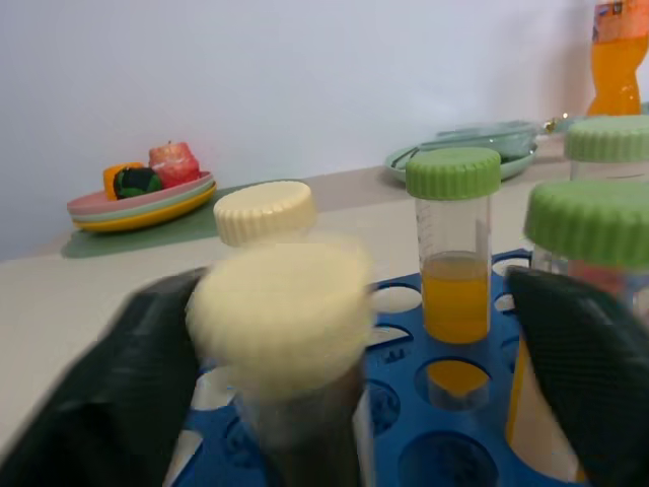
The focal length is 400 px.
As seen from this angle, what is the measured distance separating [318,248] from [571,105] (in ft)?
2.130

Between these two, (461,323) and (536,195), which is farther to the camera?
(461,323)

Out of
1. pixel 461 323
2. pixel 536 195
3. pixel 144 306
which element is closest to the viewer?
pixel 144 306

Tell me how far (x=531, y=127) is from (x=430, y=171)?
15.65 inches

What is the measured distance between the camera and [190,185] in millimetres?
520

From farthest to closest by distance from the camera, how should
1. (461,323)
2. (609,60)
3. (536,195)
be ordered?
(609,60)
(461,323)
(536,195)

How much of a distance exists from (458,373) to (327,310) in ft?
0.348

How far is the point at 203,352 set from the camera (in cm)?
7.9

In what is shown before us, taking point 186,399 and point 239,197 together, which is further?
point 239,197

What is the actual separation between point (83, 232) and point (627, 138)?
0.613m

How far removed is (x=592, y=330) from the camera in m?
0.066

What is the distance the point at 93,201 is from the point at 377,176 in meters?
0.402

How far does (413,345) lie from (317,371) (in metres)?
0.106

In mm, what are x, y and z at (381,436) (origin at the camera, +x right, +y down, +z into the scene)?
(18, 60, 125)

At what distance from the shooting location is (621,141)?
0.141 metres

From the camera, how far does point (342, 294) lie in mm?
67

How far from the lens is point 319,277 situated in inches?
2.82

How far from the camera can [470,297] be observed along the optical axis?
0.155m

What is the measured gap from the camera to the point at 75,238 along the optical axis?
1.777ft

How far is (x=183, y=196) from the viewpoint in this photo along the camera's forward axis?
51.0 cm

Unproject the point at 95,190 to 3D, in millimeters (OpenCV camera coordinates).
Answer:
(-360, -88, 631)

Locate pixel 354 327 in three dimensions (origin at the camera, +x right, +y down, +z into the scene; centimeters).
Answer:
(0.5, 1.4, 6.8)
